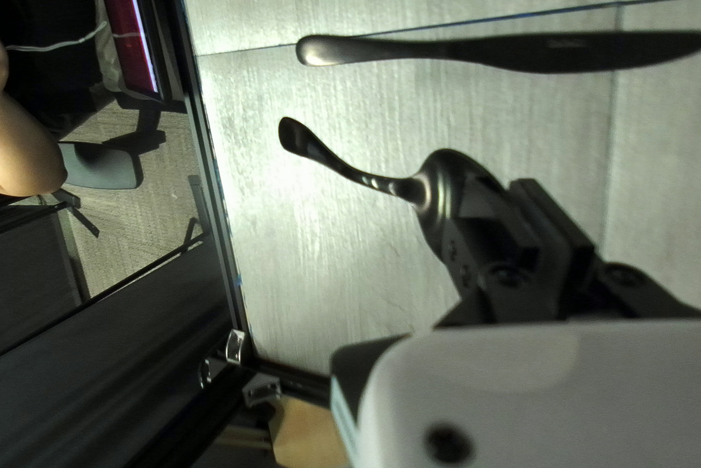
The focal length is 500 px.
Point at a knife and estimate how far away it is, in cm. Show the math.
Position in the image: (593, 51)
Opposite edges: (297, 56), (698, 51)
Span in the image = sqrt((698 - 297)^2 + (56 - 51)^2) = 401 px
True span: about 23.8 cm
Depth = focal length * true span / span in the image = 500 * 23.8 / 401 = 29.7 cm
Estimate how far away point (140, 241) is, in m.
2.107
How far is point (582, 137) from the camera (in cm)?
29.5
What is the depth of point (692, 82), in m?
0.259
